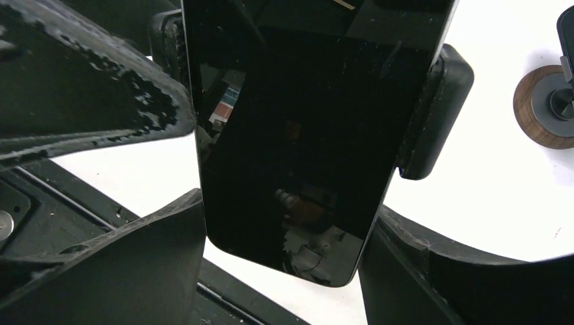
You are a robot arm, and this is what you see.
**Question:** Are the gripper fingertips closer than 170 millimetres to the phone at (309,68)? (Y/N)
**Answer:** Y

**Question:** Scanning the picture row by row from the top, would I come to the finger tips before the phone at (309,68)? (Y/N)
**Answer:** N

